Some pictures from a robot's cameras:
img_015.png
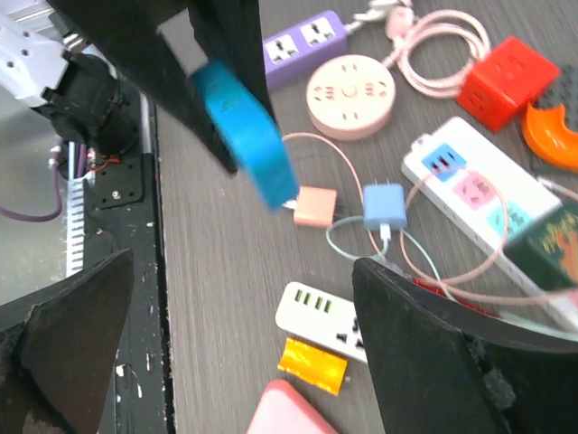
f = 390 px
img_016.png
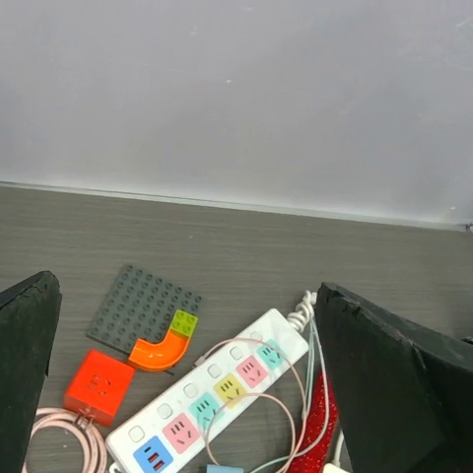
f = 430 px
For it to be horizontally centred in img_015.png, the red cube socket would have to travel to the left.
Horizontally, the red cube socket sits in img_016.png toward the left.
